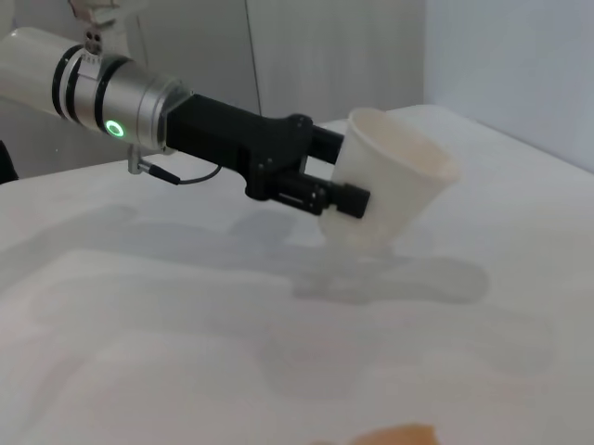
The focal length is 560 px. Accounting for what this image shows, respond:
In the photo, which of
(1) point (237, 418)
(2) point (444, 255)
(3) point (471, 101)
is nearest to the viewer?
(1) point (237, 418)

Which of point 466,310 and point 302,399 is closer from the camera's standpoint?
point 302,399

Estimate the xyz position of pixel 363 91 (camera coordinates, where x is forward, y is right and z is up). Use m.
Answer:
(1.315, 0.140, 0.310)

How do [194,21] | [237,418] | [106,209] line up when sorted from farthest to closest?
[194,21], [106,209], [237,418]

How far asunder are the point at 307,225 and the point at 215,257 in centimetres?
9.3

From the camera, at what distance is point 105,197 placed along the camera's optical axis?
605 millimetres

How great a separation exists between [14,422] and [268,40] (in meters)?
1.582

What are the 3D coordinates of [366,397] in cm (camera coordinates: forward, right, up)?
(33.1, 3.7, -10.2)

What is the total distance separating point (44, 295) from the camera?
0.446 meters

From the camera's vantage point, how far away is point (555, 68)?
58.3 centimetres

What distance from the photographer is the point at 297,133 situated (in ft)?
1.197

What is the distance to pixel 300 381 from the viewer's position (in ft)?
1.133

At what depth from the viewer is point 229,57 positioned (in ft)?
6.061

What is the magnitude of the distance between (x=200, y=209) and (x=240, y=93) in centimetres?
141.8

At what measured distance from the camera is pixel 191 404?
1.096 ft

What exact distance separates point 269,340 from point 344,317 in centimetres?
5.7

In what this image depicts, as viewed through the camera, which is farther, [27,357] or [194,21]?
[194,21]

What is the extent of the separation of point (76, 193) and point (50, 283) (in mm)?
181

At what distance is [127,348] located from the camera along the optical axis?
1.258ft

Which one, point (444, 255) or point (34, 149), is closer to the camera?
point (444, 255)

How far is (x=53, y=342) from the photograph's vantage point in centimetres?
39.4

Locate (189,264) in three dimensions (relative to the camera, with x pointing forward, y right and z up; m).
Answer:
(0.472, -0.095, -0.034)

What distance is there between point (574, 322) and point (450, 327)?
82 millimetres
